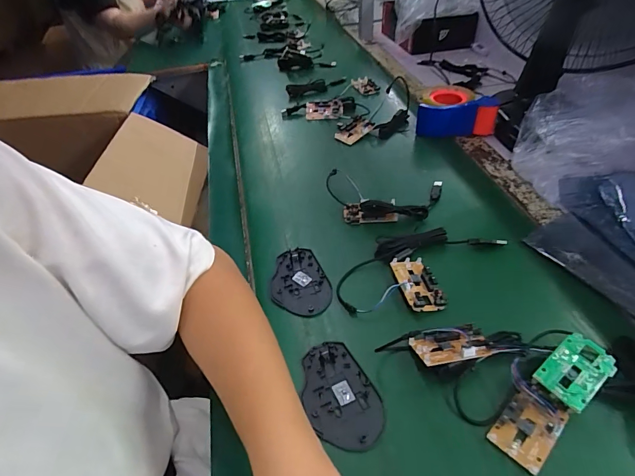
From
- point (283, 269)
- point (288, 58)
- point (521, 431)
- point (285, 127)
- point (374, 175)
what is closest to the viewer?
point (521, 431)

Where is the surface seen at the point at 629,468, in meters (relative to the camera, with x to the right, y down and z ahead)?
(0.268, 0.198, 0.328)

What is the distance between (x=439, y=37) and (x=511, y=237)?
2.829 ft

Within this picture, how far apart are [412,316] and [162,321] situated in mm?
274

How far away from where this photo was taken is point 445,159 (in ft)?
2.330

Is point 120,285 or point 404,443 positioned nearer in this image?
point 120,285

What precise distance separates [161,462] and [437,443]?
0.261 m

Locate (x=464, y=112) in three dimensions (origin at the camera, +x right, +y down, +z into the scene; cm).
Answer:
(27.6, -23.5, 71.4)

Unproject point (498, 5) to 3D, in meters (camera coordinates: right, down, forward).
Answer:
(0.292, -0.374, 0.614)

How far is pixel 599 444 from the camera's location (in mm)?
341

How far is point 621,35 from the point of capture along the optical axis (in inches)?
22.43

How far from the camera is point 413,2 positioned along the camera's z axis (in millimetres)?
1054

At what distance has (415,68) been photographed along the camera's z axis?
1072 mm

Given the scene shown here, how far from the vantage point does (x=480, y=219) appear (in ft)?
1.868

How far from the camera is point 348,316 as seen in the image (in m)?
0.453

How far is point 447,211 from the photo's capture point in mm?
591

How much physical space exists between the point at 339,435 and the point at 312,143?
565 mm

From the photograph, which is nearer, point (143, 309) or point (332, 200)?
point (143, 309)

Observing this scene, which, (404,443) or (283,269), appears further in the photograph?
(283,269)

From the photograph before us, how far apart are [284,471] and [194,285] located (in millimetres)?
161

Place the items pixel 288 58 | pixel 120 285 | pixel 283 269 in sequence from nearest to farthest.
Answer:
pixel 120 285 < pixel 283 269 < pixel 288 58

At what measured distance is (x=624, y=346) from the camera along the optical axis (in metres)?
0.395

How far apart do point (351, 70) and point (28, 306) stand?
3.379 feet
